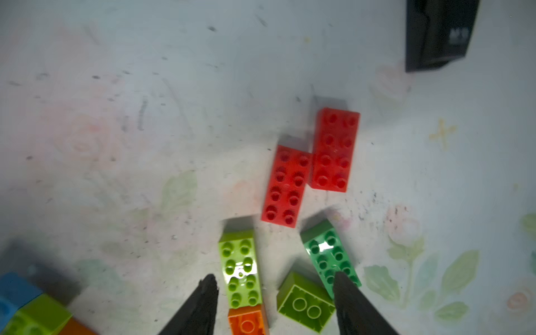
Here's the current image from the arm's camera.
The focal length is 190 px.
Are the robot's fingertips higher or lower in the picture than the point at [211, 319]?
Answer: higher
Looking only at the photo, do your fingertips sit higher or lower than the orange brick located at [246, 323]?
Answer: higher
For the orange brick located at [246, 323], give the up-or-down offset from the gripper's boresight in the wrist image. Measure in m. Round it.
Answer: down by 0.11m
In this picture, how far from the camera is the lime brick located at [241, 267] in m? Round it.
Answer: 0.18m
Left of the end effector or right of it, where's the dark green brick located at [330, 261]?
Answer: right
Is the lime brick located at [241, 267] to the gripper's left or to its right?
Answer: left
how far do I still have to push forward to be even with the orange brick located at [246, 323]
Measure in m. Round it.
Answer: 0.04m
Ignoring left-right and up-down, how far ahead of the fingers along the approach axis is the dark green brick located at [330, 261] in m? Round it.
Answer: 0.06m
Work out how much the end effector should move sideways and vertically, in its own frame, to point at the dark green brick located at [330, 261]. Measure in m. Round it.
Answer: right by 0.05m, down by 0.06m
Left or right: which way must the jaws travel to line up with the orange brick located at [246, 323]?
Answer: left
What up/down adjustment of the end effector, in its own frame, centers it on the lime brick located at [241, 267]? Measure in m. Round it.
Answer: down by 0.06m
